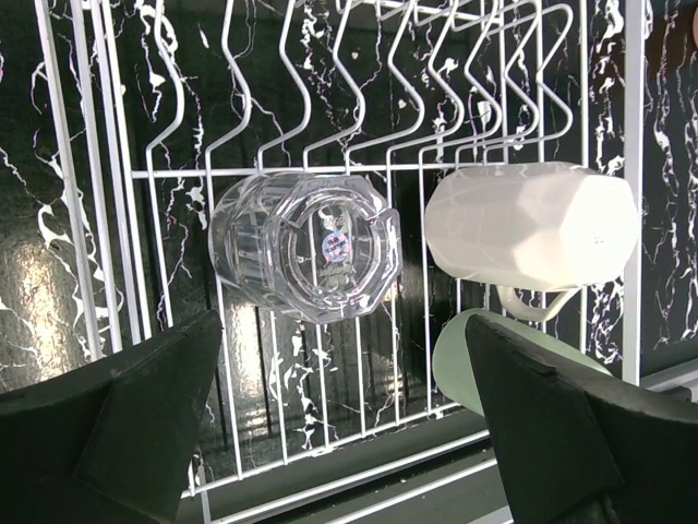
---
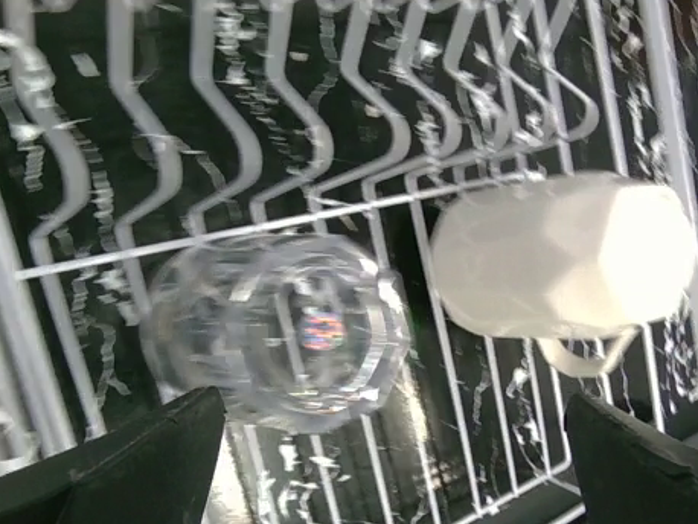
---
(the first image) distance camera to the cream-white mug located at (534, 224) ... 22.7 cm.
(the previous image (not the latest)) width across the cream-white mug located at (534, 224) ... 12.7 cm.
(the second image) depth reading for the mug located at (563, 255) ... 25.0 cm.
